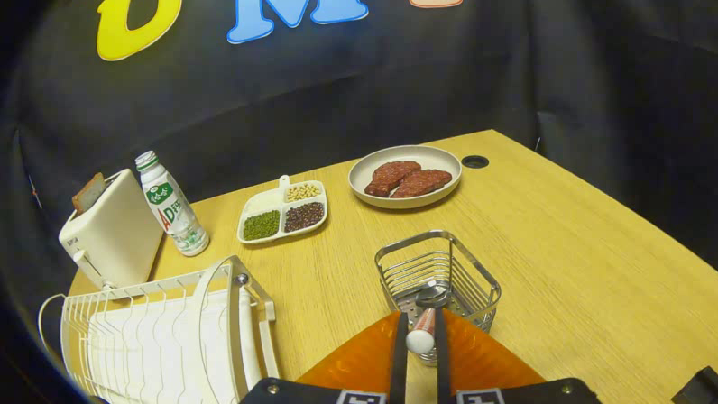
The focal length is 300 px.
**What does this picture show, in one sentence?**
A gripper with orange fingers is over a small metal basket on a light wooden table that also holds food dishes, a bottle, a toaster and a dish rack.

**What's the distance to the surface at (279, 342) from the camera position? A rough figure will do.**
28cm.

**Where along the depth axis is the small bottle seen at (171, 206), counting from the camera? A rough figure will do.**
38cm.

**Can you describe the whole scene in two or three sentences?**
A light wooden table stands in front of a dark cloth backdrop with colorful letters partly visible at the top. On the left are a white toaster with bread in it, a white and green bottle and a white wire dish rack, while a divided dish of beans and grains and a bowl with two pieces of meat sit toward the back. In front, orange gripper fingers reach toward a small metal basket.

**Tell me which of the surface at (471, 82) and the wooden table seen at (608, 287) is more distant from the lens.**
The surface at (471, 82).

